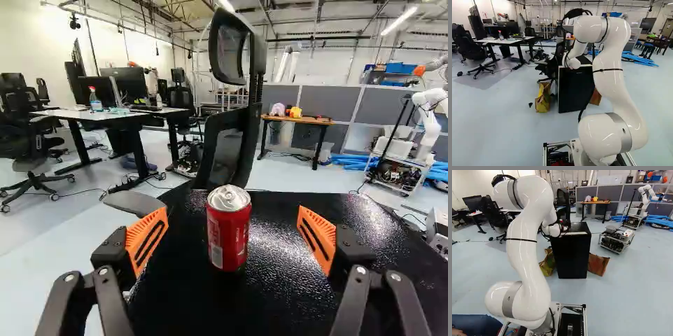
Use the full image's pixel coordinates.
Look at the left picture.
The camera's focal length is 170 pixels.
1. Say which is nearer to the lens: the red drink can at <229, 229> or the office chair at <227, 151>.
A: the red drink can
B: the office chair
A
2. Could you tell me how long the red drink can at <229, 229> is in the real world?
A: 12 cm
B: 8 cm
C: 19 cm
A
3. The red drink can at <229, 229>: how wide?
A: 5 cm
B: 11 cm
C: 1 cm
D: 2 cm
A
